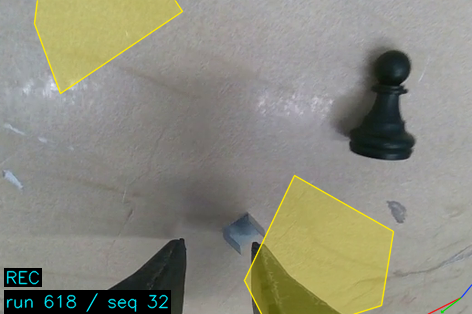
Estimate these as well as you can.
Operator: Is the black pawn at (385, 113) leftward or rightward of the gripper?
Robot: right
